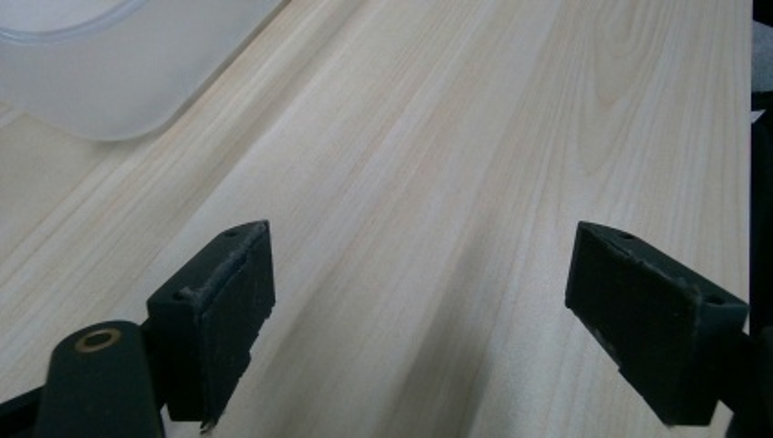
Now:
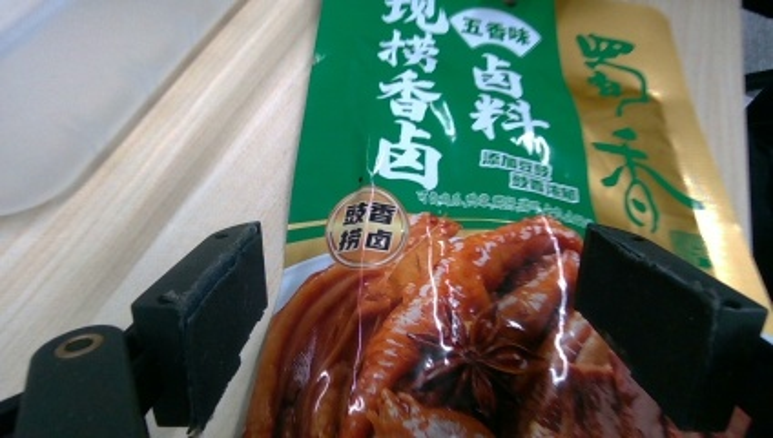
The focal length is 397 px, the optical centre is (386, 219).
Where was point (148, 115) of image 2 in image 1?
[224, 73]
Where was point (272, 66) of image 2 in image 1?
[327, 39]
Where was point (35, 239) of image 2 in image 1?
[136, 164]
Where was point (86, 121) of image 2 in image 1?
[185, 67]
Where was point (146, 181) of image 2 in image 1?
[223, 125]
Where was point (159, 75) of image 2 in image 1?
[237, 39]
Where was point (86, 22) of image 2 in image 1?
out of view
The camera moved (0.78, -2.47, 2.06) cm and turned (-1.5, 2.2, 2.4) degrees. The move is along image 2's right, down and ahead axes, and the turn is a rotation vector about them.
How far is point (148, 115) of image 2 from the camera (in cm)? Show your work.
Match in image 1: (224, 73)
Lens distortion: small
Corrected for the turn = (224, 73) rotated by (1.5, -2.2, -2.4) degrees = (198, 66)
Shift in x = 198 - 148 = 50 px
Pixels from centre = 198 - 386 = -188 px
Depth = (focal length * move right - pixels from centre * move ahead) / shift = (397 * 0.78 - (-188) * 2.06) / 50 = (309.66 - (-387.28)) / 50 = 696.94 / 50 = 13.9 cm
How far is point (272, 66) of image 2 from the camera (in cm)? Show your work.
Match in image 1: (327, 39)
Lens distortion: small
Corrected for the turn = (327, 39) rotated by (1.5, -2.2, -2.4) degrees = (303, 28)
Shift in y = 28 - 66 = -38 px
Pixels from centre = 28 - 219 = -191 px
Depth = (focal length * move down - pixels from centre * move ahead) / shift = (397 * (-2.47) - (-191) * 2.06) / (-38) = (-980.59 - (-393.46)) / (-38) = -587.13 / (-38) = 15.5 cm
